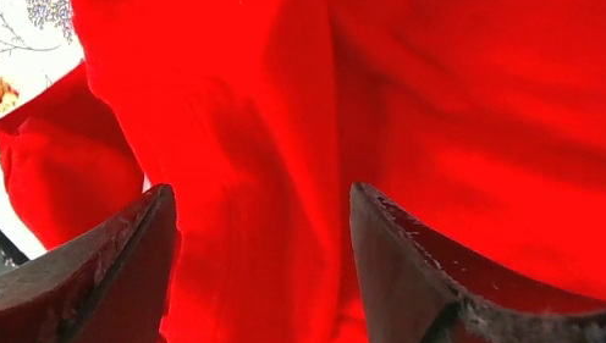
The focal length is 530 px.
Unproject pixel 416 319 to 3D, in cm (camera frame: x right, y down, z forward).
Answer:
(1.8, 2.3, 8.7)

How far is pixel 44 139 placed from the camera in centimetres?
21.9

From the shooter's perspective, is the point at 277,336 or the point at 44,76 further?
the point at 44,76

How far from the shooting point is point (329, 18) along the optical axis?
181mm

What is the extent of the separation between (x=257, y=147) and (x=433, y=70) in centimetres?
6.4

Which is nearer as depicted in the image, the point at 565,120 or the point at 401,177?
the point at 565,120

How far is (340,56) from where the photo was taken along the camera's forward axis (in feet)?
0.612

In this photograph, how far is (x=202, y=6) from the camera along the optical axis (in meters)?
0.182

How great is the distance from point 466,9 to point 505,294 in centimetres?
11.6

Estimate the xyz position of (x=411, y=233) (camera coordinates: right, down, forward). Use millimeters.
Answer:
(20, 12, 104)

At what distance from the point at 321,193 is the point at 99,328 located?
100 mm

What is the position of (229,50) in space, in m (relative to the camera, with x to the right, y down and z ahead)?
(-0.026, -0.042, 0.182)

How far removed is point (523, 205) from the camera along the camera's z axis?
179 millimetres

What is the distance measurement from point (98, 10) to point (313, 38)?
0.089 metres

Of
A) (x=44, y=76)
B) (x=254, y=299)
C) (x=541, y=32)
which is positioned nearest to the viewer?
(x=541, y=32)

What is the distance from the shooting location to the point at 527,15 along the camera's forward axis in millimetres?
160

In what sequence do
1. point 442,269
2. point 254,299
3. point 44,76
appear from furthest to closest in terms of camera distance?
point 44,76 > point 254,299 > point 442,269

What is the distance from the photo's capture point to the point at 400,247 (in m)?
0.097

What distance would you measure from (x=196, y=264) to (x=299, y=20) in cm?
9.0

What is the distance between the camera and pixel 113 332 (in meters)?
0.089

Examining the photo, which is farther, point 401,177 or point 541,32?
point 401,177

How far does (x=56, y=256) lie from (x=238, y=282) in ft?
0.307

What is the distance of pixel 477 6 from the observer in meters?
0.164
